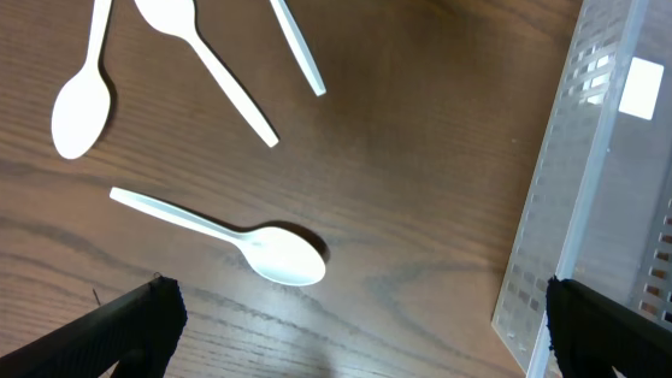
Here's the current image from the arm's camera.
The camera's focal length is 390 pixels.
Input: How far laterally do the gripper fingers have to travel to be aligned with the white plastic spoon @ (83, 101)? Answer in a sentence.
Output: To be in line with the white plastic spoon @ (83, 101), the fingertips should slide 199 mm left.
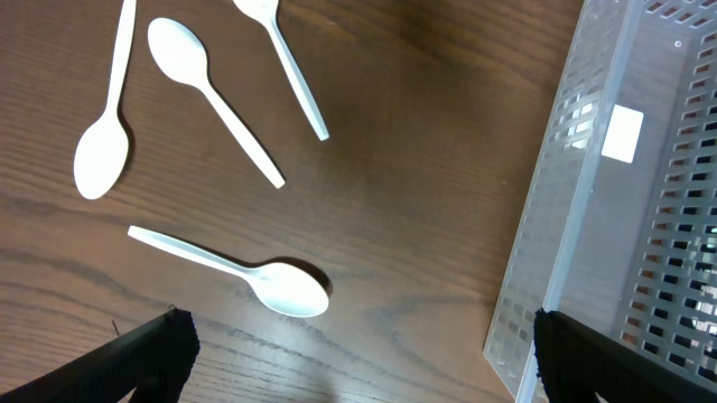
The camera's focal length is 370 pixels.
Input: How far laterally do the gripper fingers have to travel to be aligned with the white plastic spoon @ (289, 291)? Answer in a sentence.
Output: To be in line with the white plastic spoon @ (289, 291), the fingertips should slide 57 mm left.
